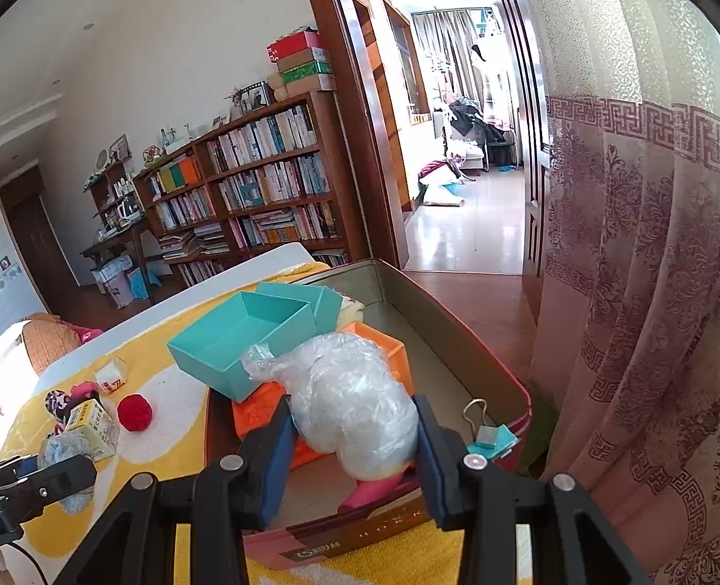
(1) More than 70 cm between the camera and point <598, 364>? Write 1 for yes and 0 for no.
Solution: 0
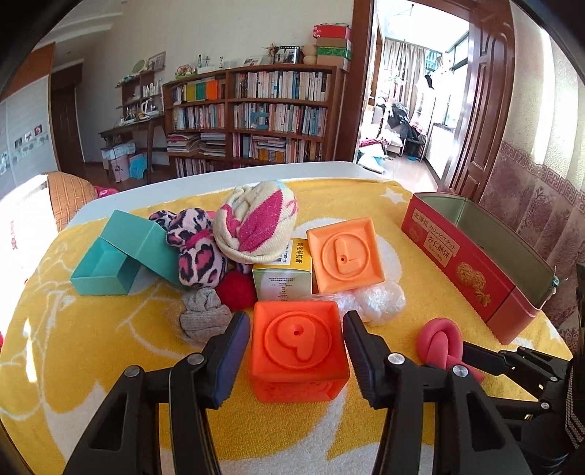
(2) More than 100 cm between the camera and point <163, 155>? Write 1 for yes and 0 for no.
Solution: 1
